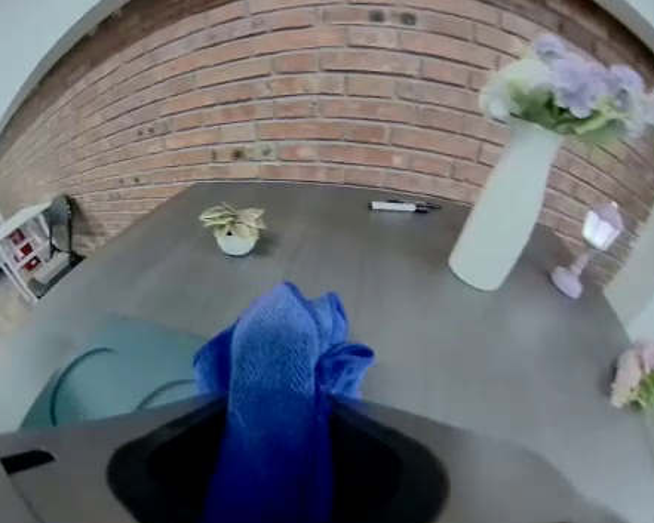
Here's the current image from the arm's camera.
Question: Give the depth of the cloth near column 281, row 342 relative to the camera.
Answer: Approximately 8.9 centimetres

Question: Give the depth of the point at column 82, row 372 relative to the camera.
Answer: Approximately 10.0 centimetres

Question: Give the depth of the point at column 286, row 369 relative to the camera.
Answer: Approximately 7.9 centimetres

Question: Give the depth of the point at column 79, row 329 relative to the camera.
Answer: Approximately 19.0 centimetres

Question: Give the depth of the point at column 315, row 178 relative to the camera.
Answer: Approximately 65.0 centimetres

